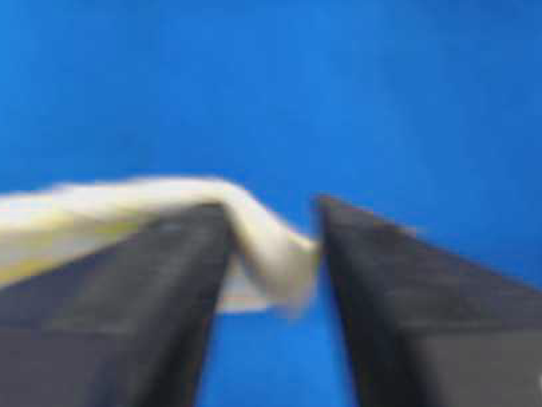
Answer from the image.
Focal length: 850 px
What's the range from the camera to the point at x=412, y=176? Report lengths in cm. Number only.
28.4
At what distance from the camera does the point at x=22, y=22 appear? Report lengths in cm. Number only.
28.1
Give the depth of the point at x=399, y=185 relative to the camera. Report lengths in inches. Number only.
11.1
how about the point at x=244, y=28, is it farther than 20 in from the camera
No.
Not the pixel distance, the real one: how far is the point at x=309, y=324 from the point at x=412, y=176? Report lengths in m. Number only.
0.063
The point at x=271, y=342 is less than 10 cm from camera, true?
No.
